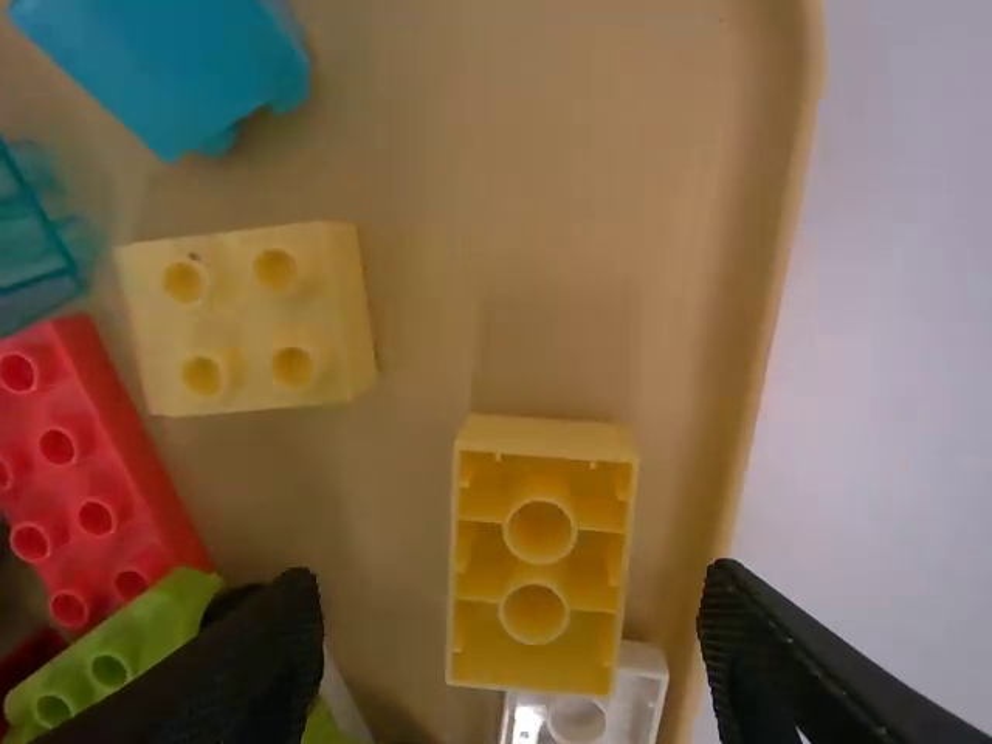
Q1. Relative to the gripper, is the red block @ (98, 518) on the left?
A1. yes

Q2. If the hand keeps moving straight where it points, how far until the fingertips are level with the red block @ (98, 518)? Measure in mm. Number only.
A2. 29

